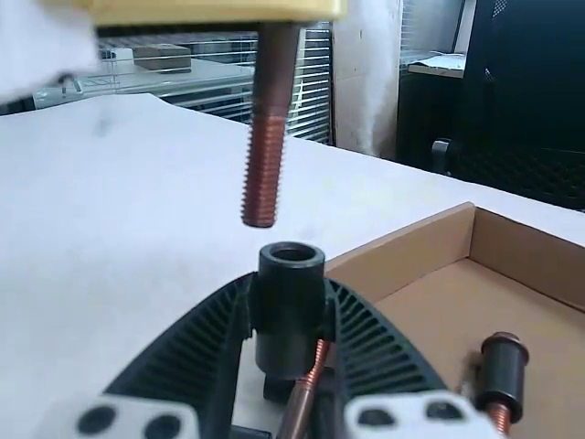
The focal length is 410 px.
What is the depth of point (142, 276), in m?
0.258
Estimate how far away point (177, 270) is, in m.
0.266
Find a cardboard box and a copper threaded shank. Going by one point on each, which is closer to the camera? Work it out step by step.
Cardboard box: pixel (468, 273), depth ≈ 27.1 cm
Copper threaded shank: pixel (277, 37), depth ≈ 8.6 cm
Depths: 8.6 < 27.1
Answer: copper threaded shank
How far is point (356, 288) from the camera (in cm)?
22.0
